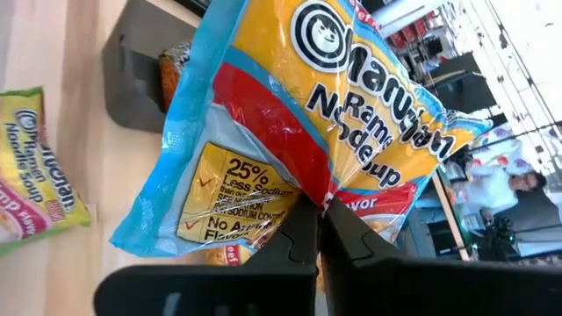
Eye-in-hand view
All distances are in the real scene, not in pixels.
1. Tell me the distance between the point at <139, 206> and the point at <21, 18>. Use a full sentence.
The point at <21, 18> lies at a distance from the point at <139, 206> of about 34.4 centimetres.
2. Give me the range from the camera to the point at <139, 206>. Use a full sentence.
In this image, the depth of the point at <139, 206> is roughly 10.1 centimetres.
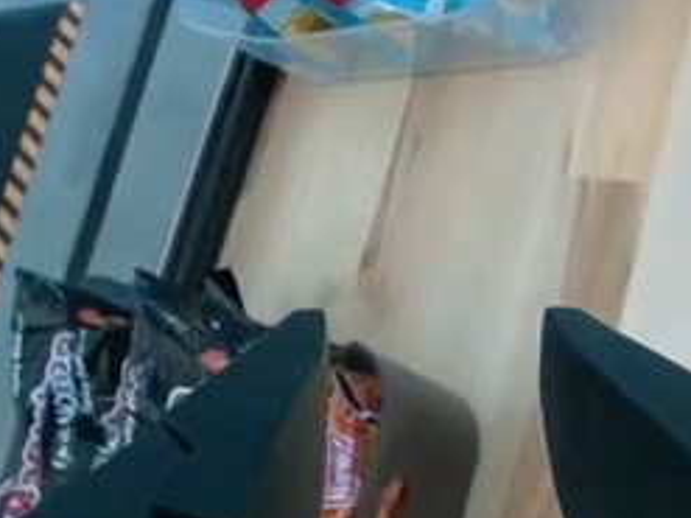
3. Tell me the distance between the point at <121, 82> and the point at <320, 107>. Use a full sentence.
The point at <320, 107> lies at a distance from the point at <121, 82> of about 170.8 centimetres.
4. Give me the range from the camera to the point at <127, 382>. Use a full sentence.
In this image, the depth of the point at <127, 382> is roughly 31.8 centimetres.
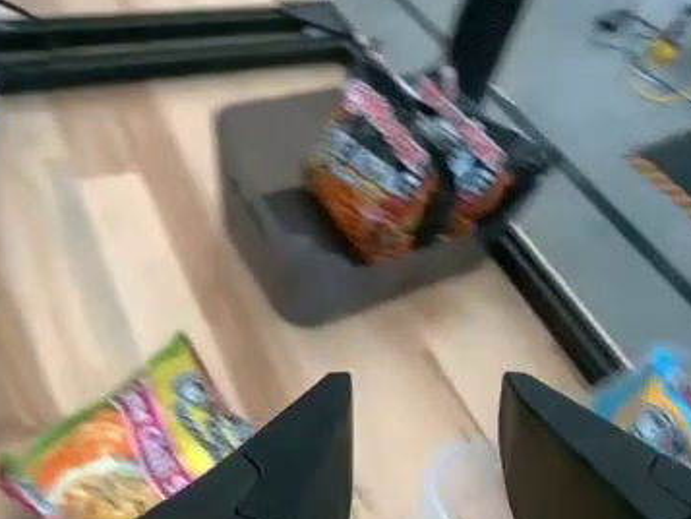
5. Tell me the distance between the point at <60, 487> and the point at <595, 241>. Use a full sentence.
The point at <595, 241> lies at a distance from the point at <60, 487> of about 174.4 centimetres.
6. Give me the range from the camera to the point at <138, 488>. Use a full sentence.
In this image, the depth of the point at <138, 488> is roughly 28.0 centimetres.
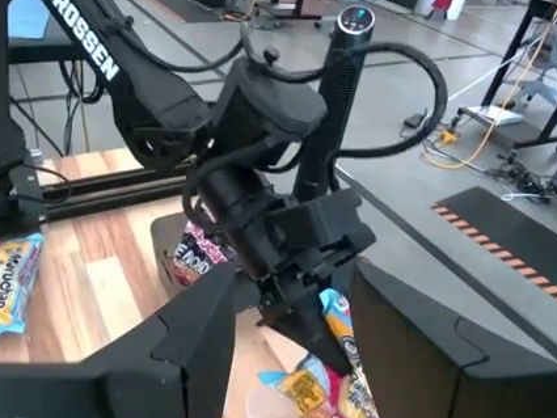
7. Tell me the distance between the point at <95, 343> and the point at <232, 129>. Use a full sentence.
The point at <232, 129> lies at a distance from the point at <95, 343> of about 33.6 centimetres.
8. Give me the range from the camera to the point at <95, 343>. Use a full sentence.
In this image, the depth of the point at <95, 343> is roughly 50.0 centimetres.
